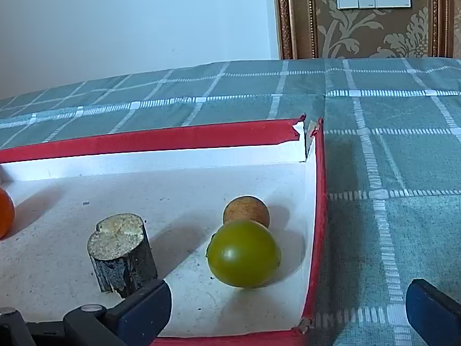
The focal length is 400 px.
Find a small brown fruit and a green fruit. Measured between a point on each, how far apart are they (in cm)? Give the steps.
Small brown fruit: pixel (244, 206), depth ≈ 21.9 cm
Green fruit: pixel (244, 254), depth ≈ 18.2 cm
Difference across the image ≈ 2.1 cm
Depth difference = 21.9 - 18.2 = 3.7 cm
Total distance = √(difference across the image² + depth difference²) = √(2.1² + 3.7²) = 4.3 cm
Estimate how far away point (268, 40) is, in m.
0.856
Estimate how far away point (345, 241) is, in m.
0.226
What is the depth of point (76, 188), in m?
0.294
